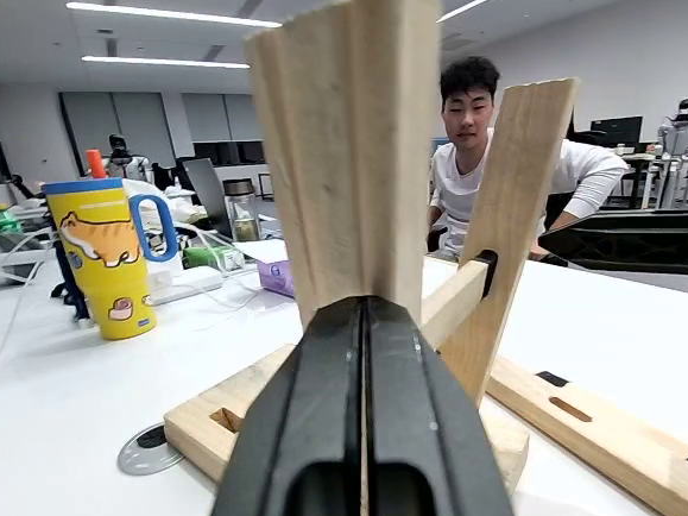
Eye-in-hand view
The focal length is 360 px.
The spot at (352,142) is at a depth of 3 in.
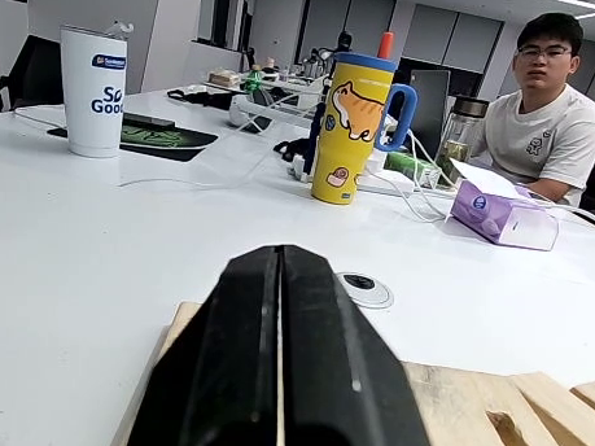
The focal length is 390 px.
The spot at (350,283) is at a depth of 14 in.
